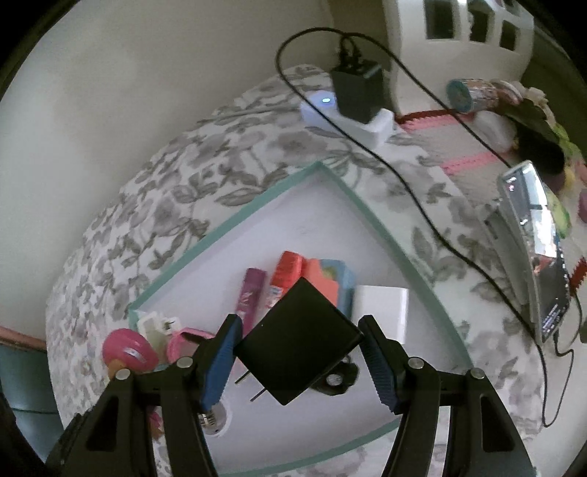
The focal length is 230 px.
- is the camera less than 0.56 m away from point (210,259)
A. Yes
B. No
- A
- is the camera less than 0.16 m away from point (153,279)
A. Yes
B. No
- B
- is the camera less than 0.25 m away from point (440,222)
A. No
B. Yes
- B
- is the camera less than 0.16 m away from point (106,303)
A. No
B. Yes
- A
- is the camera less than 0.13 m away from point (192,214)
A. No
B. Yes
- A
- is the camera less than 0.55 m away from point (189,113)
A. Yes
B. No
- A
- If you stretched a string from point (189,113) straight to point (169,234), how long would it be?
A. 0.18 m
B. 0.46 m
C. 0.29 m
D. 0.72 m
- C
